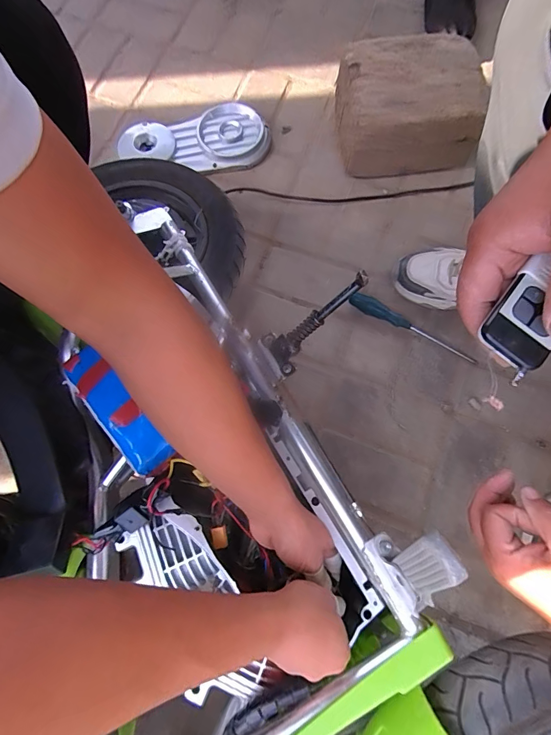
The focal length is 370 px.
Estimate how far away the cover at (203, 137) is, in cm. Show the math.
Edge pixels: (117, 151), (270, 131)
Actual span parallel to the image plane: about 31.8 cm
Span in the image = sqrt((270 - 117)^2 + (151 - 131)^2) = 154 px
Depth = focal length * actual span / span in the image = 370 * 31.8 / 154 = 76.4 cm
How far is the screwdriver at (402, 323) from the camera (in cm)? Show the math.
Edge pixels: (350, 297), (476, 361)
Actual span parallel to the image plane: about 24.7 cm
Span in the image = sqrt((476 - 350)^2 + (361 - 297)^2) = 141 px
Depth = focal length * actual span / span in the image = 370 * 24.7 / 141 = 64.8 cm
